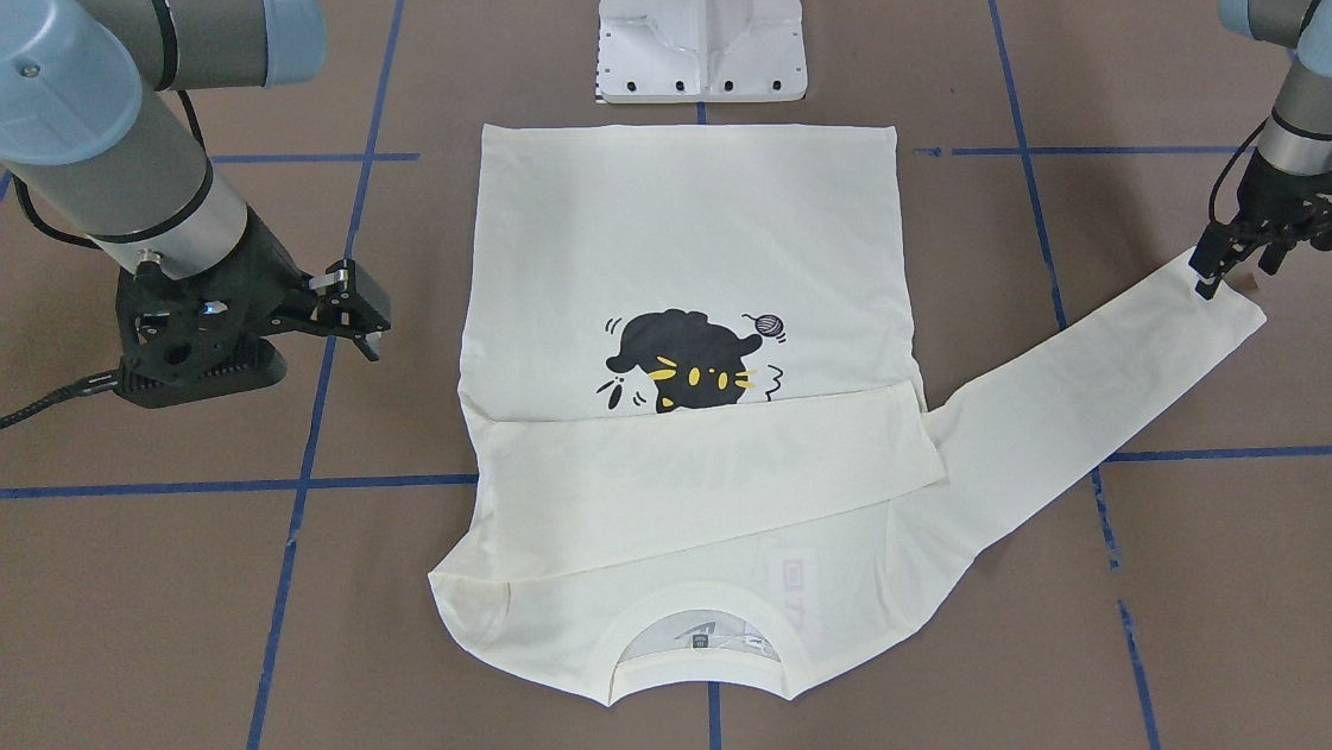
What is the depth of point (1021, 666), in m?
0.767
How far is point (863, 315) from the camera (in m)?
0.916
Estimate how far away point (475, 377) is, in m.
0.860
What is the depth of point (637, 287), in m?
0.917
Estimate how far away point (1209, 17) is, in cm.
113.3
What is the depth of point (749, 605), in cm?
77.6
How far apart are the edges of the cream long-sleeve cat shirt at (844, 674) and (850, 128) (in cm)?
63.3
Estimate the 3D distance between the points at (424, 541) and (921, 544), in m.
0.482
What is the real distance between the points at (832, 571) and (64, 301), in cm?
86.2
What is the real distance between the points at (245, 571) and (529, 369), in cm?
32.2
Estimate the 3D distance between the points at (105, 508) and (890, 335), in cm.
79.9
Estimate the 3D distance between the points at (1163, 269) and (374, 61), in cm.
99.8
